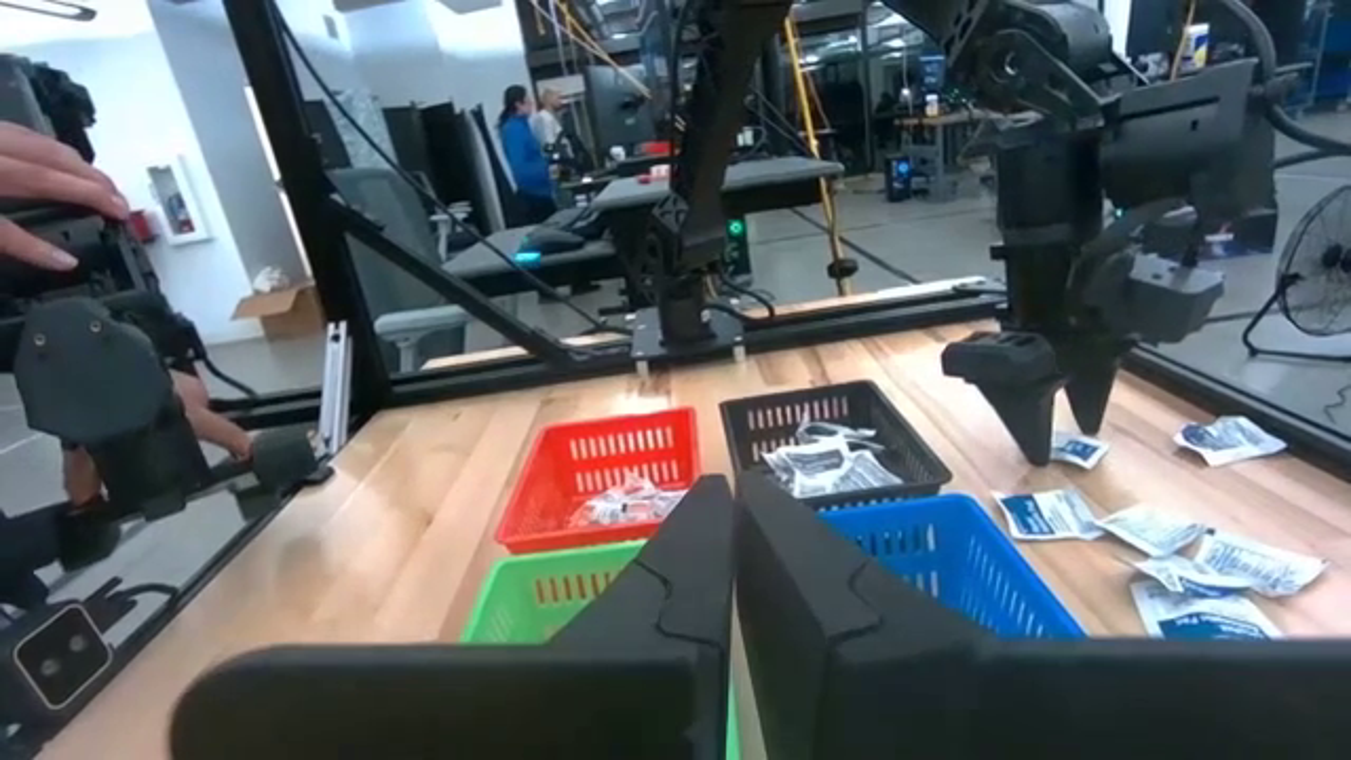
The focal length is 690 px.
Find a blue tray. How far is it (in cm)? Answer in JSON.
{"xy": [936, 539], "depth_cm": 33.1}
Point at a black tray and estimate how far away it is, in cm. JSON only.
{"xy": [763, 419], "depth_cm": 48.9}
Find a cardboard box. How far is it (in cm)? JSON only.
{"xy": [288, 313], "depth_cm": 463.5}
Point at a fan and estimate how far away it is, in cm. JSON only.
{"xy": [1311, 294], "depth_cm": 244.2}
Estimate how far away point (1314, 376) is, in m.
2.227
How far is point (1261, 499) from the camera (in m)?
0.384
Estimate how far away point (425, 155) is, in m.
4.433
